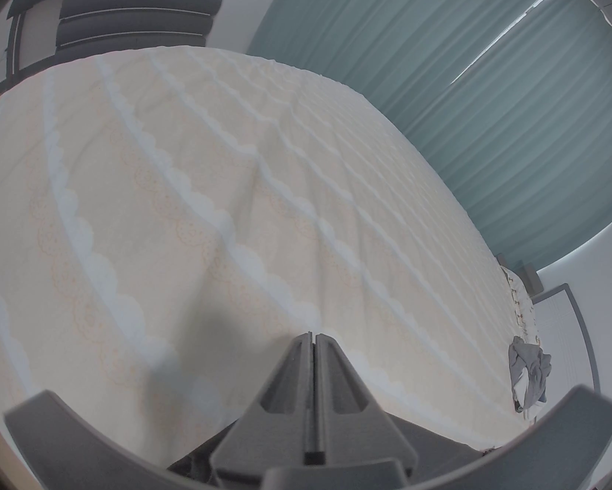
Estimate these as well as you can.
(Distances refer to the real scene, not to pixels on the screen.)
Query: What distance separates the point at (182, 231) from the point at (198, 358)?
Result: 0.076 m
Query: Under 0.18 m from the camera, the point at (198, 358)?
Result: Yes
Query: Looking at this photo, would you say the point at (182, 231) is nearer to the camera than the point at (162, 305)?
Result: No
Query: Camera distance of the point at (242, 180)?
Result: 0.155 m
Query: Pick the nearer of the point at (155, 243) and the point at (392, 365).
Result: The point at (155, 243)
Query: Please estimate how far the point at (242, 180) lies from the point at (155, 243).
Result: 0.087 m
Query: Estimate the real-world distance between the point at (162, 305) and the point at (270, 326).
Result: 0.064 m
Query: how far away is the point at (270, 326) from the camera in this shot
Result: 0.115 m
